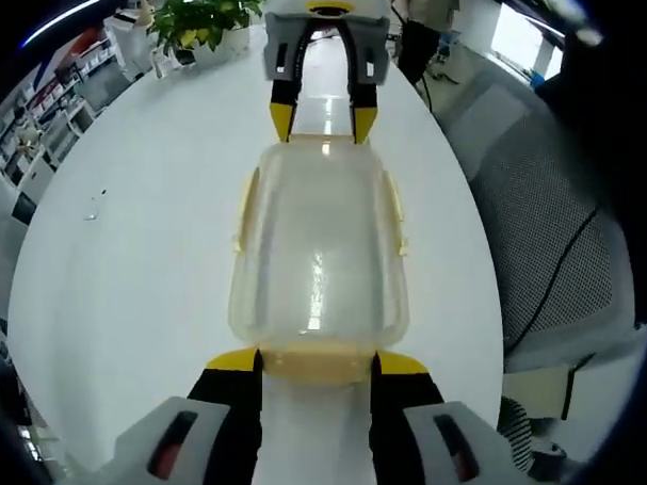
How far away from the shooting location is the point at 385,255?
0.608 ft

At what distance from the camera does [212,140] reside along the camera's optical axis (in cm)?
28.9

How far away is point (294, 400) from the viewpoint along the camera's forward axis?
149 mm

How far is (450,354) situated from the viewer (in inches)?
6.52

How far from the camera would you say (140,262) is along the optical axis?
0.646ft

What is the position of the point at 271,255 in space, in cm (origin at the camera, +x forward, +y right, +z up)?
(18.1, -4.3, -1.0)

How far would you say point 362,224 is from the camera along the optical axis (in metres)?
0.193

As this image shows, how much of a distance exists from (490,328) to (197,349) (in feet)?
0.944

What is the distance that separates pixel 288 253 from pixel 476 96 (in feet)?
1.306

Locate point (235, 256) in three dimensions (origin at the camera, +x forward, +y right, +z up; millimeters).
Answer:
(205, -85, -13)

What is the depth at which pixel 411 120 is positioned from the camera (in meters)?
0.323

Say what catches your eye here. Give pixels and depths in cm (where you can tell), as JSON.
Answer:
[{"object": "white round table", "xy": [141, 271], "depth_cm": 19.3}, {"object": "clear plastic container", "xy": [321, 249]}, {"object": "end latch", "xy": [318, 364], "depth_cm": 10.7}, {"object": "potted plant", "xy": [200, 19]}, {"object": "grey mesh office chair", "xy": [546, 228]}]

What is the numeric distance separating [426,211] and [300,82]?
0.187 meters

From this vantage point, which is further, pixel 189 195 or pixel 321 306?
pixel 189 195

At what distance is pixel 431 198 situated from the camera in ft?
0.800

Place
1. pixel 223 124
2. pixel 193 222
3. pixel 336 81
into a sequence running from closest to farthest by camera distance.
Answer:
1. pixel 193 222
2. pixel 223 124
3. pixel 336 81

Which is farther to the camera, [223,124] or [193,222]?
[223,124]

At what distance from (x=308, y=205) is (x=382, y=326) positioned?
121 millimetres
